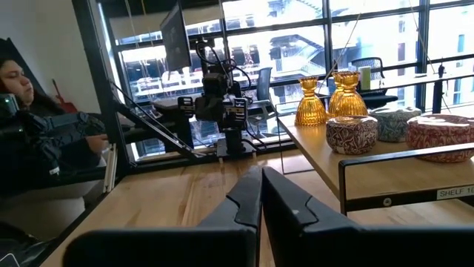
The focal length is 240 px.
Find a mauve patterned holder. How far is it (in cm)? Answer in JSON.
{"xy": [351, 130], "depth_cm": 28.8}
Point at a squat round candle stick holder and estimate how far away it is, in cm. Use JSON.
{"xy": [392, 118], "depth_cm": 32.0}
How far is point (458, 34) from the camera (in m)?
3.596
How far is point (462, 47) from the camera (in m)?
3.628
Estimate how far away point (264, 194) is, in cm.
8.8
